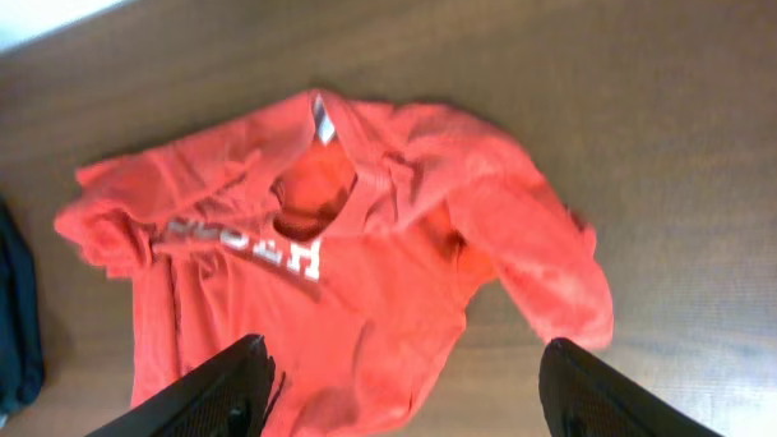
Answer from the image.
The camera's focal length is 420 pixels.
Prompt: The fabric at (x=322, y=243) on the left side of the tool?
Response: yes

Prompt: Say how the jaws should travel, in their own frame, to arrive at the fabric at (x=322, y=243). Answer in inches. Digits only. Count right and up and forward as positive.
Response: (-3.2, -4.9, 10.7)

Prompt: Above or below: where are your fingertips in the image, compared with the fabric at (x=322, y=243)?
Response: below

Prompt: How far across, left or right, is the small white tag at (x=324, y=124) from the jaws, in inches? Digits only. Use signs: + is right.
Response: -2.9

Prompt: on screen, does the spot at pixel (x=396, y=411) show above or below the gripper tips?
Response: below

